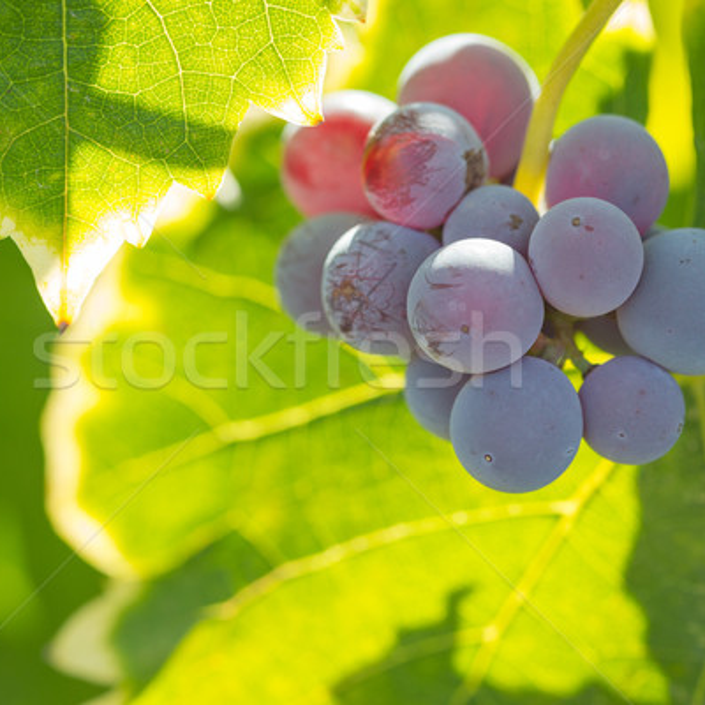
depth at the single round grape at pixel x=695, y=302 (millimetres): 144
estimated depth of the grape cluster at pixel x=510, y=268 (millimetres): 142
the single round grape at pixel x=695, y=302 ↔ the grape cluster at pixel x=510, y=268 distance (millimetres): 20
depth to point x=157, y=124 (millimetres): 155
point x=157, y=124 to point x=335, y=191 dist (millimetres): 29
point x=335, y=191 observed depth (millimetres): 174
